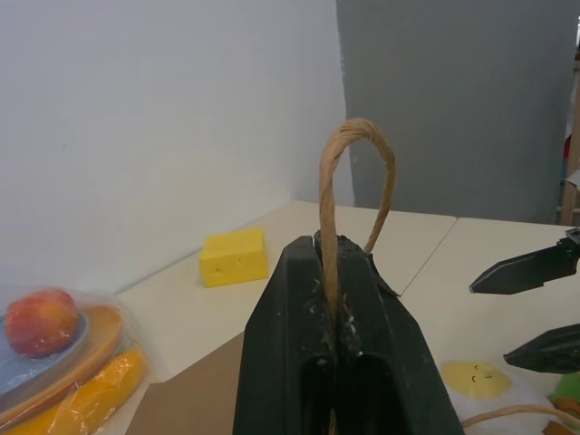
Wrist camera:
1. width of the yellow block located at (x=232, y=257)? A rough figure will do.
For the yellow block located at (x=232, y=257), the width is 99 millimetres.
